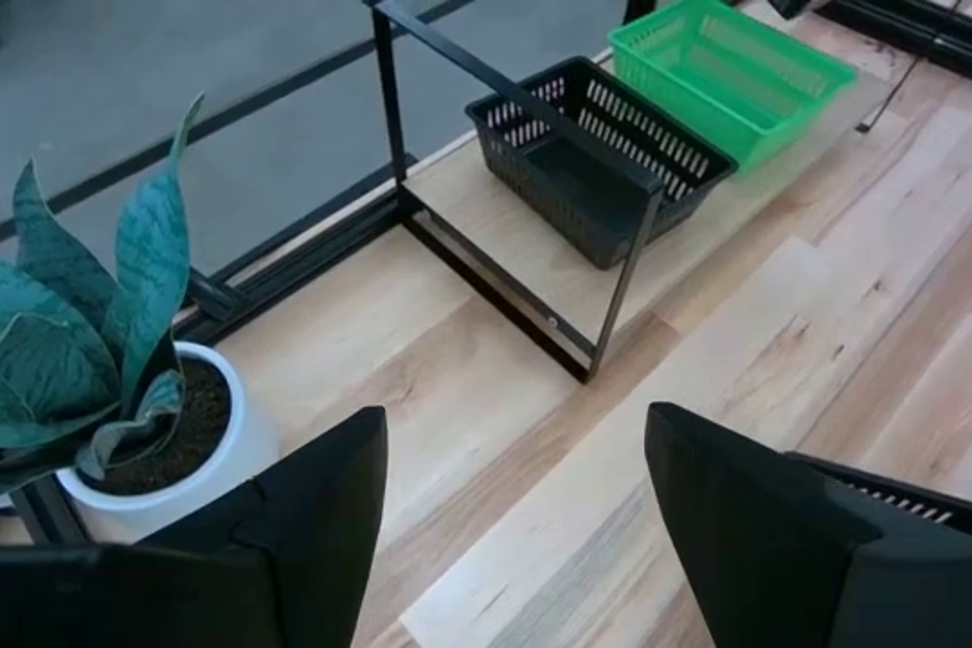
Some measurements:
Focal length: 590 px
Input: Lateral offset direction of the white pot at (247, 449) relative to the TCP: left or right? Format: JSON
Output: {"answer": "left"}
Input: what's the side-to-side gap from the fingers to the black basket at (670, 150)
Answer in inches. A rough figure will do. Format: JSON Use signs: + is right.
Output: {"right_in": 5}
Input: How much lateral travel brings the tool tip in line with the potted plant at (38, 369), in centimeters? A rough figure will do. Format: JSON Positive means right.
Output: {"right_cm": -17}
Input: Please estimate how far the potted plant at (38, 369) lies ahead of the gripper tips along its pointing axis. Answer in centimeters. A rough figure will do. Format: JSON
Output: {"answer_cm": 10}
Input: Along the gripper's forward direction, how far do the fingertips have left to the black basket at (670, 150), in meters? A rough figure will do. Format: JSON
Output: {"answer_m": 0.33}
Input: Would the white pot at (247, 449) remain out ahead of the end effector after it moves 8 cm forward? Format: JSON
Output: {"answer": true}
